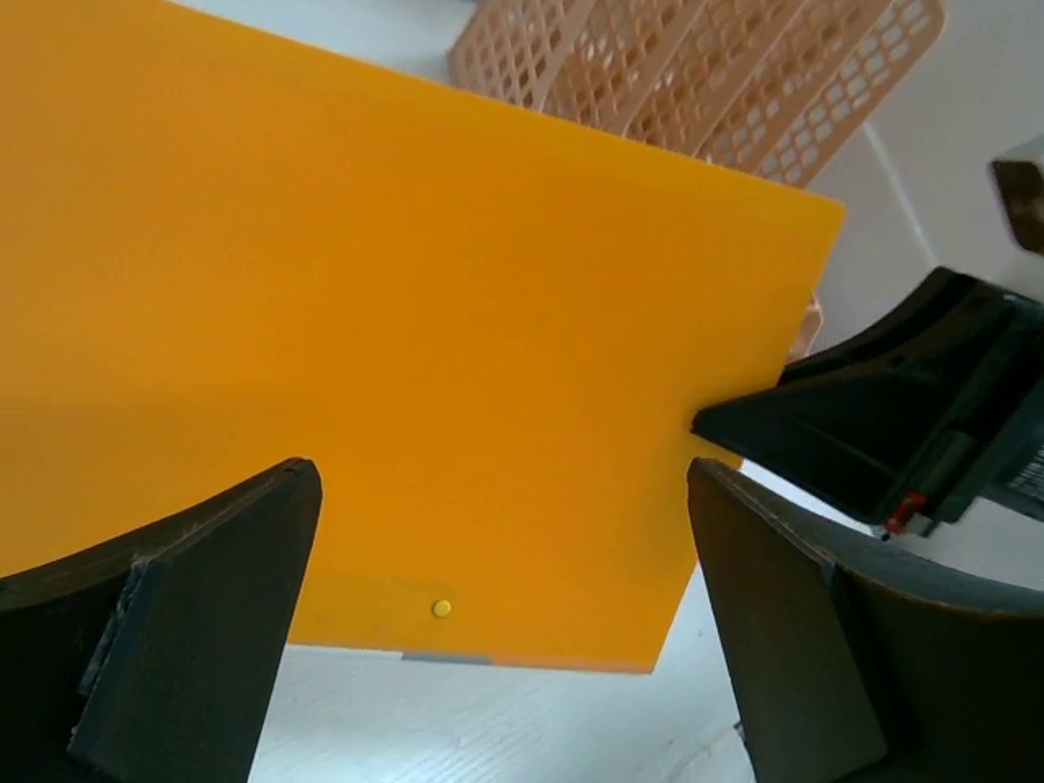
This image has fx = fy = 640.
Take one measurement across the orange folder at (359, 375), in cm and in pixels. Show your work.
Real size ≈ 21.3 cm
Edge pixels: (298, 642), (427, 84)
Apparent size = √((427 - 298)² + (642 - 84)²) = 573 px
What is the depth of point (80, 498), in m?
0.224
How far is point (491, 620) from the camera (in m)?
0.276
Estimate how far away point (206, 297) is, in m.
0.213
